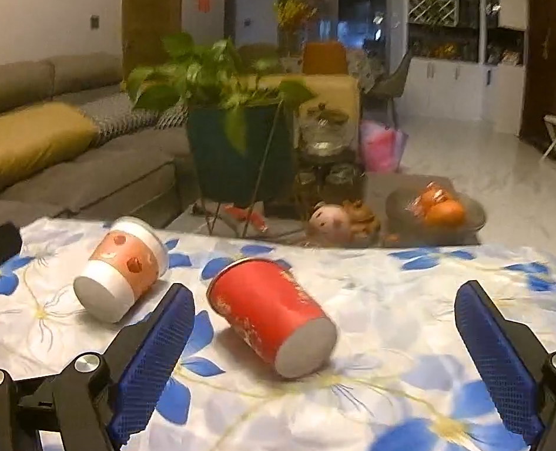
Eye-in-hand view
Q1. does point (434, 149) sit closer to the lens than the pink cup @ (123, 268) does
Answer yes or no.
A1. no

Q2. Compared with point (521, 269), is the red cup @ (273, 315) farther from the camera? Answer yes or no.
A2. no

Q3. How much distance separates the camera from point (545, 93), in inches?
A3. 110.9in

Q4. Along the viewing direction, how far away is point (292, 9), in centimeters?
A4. 314.3cm

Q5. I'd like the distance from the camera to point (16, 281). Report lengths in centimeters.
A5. 31.0cm

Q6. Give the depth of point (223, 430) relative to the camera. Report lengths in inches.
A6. 7.9in

